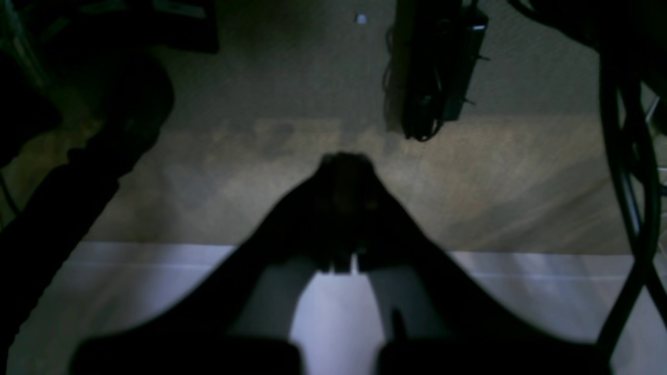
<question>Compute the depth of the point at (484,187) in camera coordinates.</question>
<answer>Approximately 30.3 in.</answer>
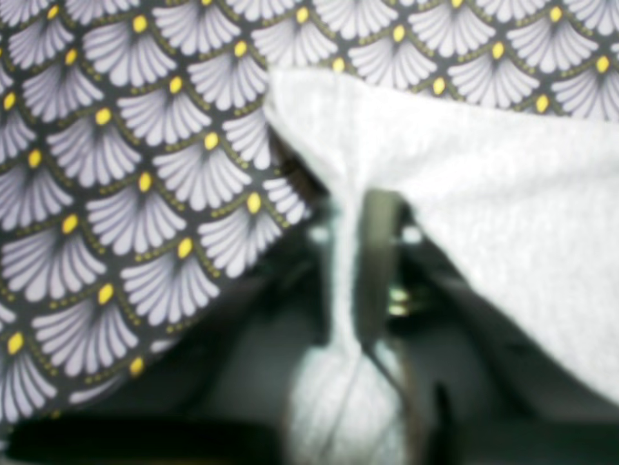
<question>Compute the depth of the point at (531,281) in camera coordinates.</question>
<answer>Approximately 4.1 in.</answer>
